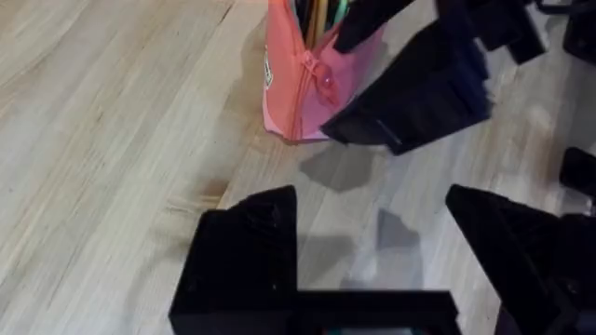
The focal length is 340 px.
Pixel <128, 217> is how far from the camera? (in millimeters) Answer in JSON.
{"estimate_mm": 317}
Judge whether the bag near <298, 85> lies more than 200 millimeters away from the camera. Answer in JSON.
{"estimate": true}
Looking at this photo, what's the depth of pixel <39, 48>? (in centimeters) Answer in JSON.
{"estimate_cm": 35.3}
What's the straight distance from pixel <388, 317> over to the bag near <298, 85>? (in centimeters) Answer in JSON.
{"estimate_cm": 21.5}
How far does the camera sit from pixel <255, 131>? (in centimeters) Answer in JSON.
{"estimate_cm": 35.0}
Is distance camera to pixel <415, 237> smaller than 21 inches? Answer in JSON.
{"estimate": true}
